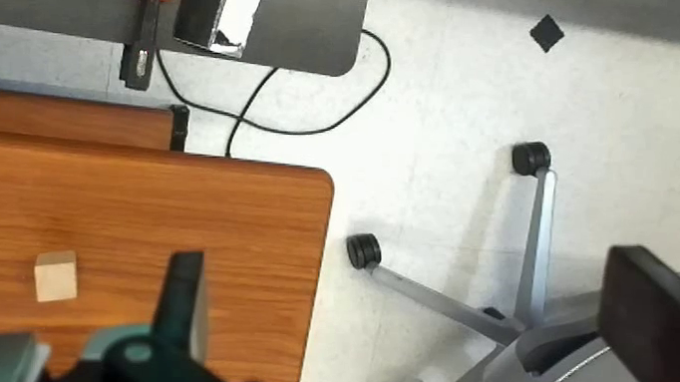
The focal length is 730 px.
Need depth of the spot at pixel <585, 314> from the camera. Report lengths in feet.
~4.6 feet
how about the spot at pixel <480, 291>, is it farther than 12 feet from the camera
no
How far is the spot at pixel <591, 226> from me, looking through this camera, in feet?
~5.1 feet
